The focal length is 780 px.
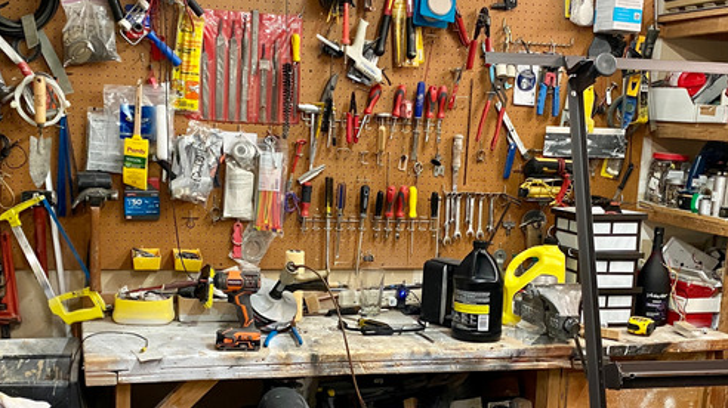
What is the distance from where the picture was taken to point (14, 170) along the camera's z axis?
2.52 metres

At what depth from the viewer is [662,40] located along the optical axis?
284cm

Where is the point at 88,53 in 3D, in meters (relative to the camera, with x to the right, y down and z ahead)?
(-0.85, -0.46, 2.45)

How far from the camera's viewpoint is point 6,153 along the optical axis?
2497 mm

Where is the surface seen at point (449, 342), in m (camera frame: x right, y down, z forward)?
(0.26, 0.41, 2.33)

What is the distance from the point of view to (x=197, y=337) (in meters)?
2.33

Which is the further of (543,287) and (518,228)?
(518,228)

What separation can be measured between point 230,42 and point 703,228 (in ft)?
5.59

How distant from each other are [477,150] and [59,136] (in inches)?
54.5

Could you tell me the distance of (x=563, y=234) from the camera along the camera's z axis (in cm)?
270

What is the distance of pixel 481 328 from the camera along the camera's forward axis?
2.33 meters

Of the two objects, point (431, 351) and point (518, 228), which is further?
point (518, 228)

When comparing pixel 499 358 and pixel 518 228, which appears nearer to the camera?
pixel 499 358

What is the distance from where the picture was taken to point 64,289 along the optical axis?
2.58m

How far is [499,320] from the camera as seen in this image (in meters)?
2.36

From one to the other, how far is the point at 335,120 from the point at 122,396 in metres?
1.10

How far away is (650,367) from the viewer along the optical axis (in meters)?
1.86

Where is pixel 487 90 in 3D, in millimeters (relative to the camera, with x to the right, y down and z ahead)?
(440, -403, 2747)

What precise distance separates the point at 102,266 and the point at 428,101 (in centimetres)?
121

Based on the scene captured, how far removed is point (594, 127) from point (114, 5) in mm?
1696

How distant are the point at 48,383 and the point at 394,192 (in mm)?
1211
